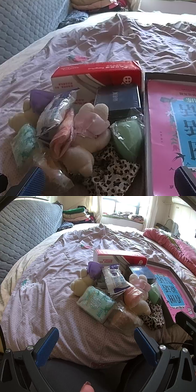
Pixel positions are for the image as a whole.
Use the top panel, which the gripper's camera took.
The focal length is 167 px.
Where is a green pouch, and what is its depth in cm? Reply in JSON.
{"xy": [130, 141], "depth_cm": 21.4}
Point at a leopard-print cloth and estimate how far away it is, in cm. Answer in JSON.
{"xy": [111, 179], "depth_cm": 19.6}
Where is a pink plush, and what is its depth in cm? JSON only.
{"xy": [91, 121], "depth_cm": 22.2}
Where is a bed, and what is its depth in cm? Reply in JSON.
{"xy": [168, 50], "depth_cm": 56.7}
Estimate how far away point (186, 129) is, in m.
0.273
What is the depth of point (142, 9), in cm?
238.4
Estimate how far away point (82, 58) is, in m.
0.576
